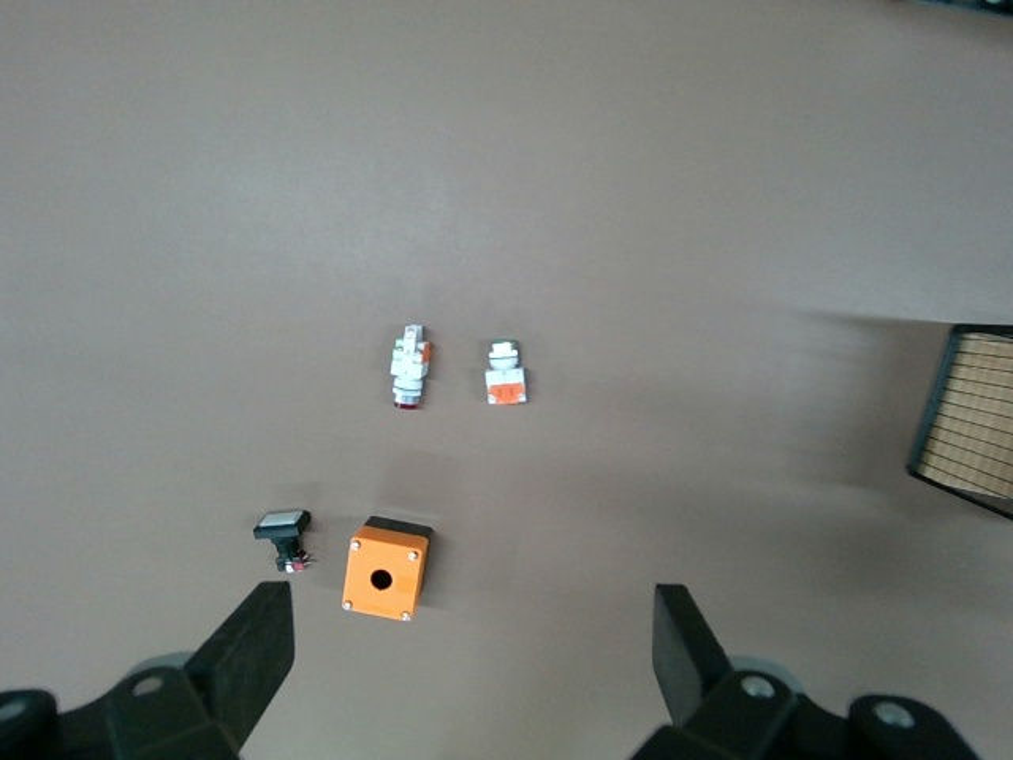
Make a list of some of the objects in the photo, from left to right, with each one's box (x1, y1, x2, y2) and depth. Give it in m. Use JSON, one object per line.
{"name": "orange box", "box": [342, 516, 432, 622], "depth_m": 0.603}
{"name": "white orange connector", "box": [391, 325, 431, 410], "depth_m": 0.601}
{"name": "white orange connector", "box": [486, 340, 527, 405], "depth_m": 0.608}
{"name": "black wire basket", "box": [907, 325, 1013, 519], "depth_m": 0.593}

